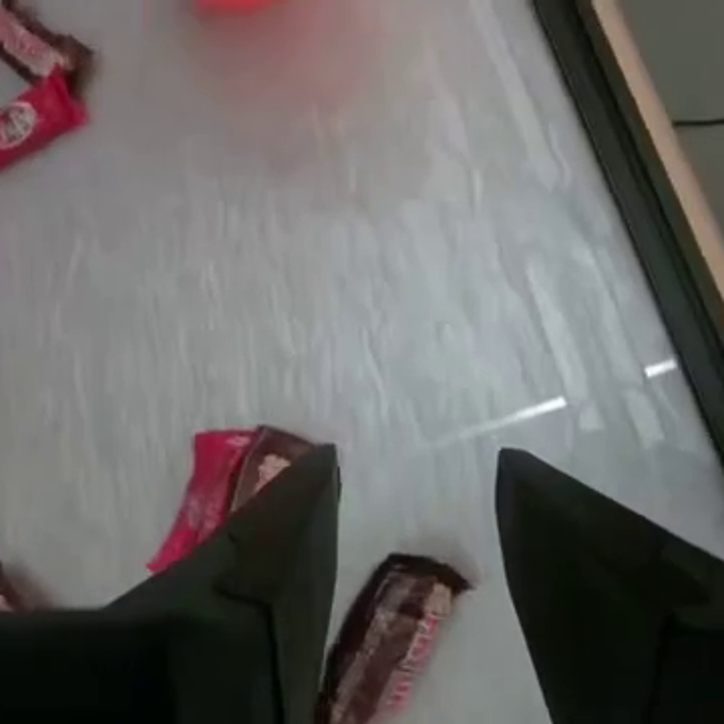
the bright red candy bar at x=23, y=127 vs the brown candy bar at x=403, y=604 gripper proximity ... brown candy bar
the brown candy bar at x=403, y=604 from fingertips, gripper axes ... 0.008 m right, 0.129 m down, 0.118 m forward
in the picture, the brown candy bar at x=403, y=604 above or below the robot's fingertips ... below
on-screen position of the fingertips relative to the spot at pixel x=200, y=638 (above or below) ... above
